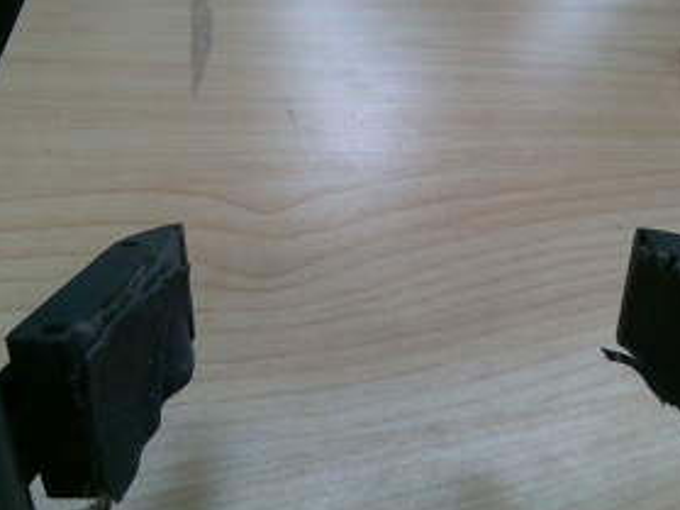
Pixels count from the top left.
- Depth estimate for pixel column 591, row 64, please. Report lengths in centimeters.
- 25.2 centimeters
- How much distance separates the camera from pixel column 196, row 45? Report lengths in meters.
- 0.222 meters
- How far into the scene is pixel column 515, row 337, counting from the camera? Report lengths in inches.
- 5.6 inches
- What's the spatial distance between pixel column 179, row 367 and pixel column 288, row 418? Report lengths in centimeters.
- 3.9 centimeters
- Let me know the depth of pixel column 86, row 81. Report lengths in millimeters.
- 196 millimeters
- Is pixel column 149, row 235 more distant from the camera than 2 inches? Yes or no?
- Yes
